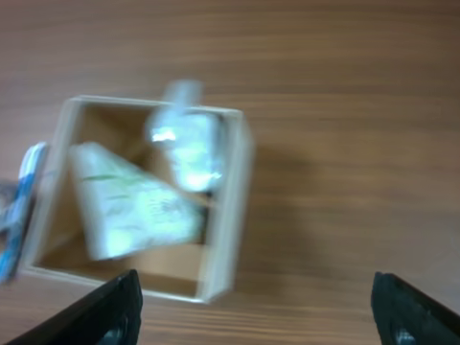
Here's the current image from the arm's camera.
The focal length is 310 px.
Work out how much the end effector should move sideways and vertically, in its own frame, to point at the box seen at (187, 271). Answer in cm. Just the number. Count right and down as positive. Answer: [-10, 20]
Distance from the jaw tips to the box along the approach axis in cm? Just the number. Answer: 22
